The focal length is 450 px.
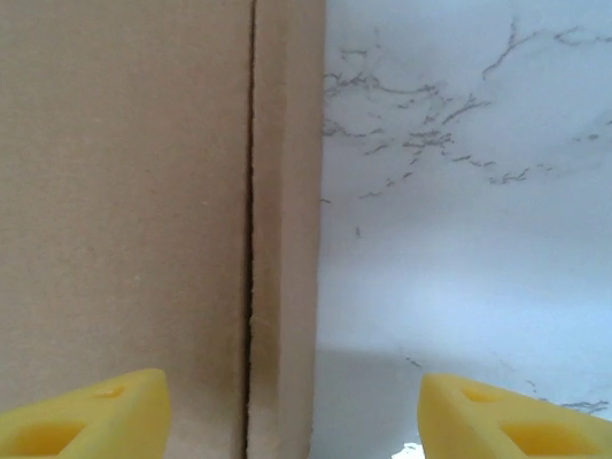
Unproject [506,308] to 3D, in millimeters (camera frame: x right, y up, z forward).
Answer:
(62, -24, 142)

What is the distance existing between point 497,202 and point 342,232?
49 millimetres

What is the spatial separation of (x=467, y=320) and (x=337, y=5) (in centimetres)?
11.0

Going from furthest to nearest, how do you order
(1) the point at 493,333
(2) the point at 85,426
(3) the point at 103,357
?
(1) the point at 493,333 > (3) the point at 103,357 > (2) the point at 85,426

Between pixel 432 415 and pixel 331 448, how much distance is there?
0.083 metres

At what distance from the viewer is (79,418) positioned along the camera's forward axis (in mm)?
70

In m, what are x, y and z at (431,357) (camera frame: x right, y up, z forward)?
(0.040, -0.041, 0.148)

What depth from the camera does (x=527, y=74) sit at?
136 mm

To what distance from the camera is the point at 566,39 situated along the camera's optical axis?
0.437ft

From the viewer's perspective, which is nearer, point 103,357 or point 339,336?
point 103,357

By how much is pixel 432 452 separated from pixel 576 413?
27 millimetres

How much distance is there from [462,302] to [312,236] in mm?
52

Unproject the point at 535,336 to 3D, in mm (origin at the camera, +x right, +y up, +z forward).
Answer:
(70, -33, 141)

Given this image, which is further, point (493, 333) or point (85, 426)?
point (493, 333)

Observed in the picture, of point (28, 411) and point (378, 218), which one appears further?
point (378, 218)

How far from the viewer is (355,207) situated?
0.150 metres

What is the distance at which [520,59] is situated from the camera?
0.447ft

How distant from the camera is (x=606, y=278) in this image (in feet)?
0.444

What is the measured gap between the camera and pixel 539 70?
0.135 meters

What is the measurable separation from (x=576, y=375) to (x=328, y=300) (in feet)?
0.257

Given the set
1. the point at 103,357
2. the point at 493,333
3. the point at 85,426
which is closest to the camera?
the point at 85,426

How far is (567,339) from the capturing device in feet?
0.455

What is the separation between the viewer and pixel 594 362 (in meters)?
0.138
